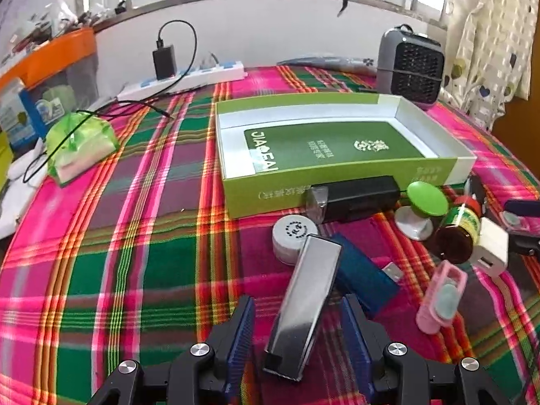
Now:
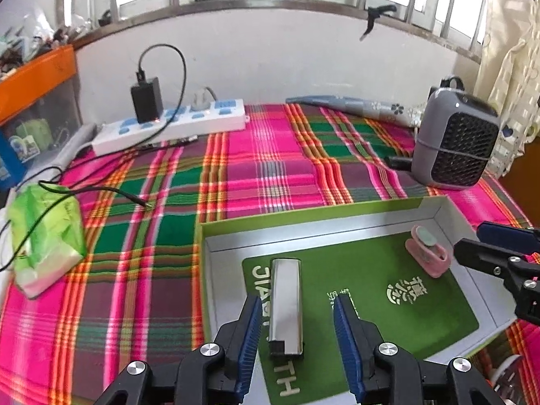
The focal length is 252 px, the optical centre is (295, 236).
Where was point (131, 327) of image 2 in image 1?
[156, 173]
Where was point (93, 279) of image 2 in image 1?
[125, 159]
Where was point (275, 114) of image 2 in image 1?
[267, 71]
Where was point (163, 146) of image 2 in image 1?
[178, 93]
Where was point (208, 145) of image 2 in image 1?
[215, 90]
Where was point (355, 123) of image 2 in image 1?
[334, 74]
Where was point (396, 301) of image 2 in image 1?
[363, 149]
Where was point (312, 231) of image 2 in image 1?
[295, 114]
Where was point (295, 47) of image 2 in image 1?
[282, 24]
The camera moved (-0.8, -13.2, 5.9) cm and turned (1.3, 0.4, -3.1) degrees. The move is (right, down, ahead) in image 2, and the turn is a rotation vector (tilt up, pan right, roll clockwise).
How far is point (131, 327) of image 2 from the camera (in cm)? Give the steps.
Match in image 1: (156, 173)
Lens distortion: too large to triangulate
Depth by eye ≈ 15.1 cm
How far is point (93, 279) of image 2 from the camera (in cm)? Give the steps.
Match in image 1: (125, 159)
Lens distortion: too large to triangulate
Depth by eye ≈ 17.0 cm
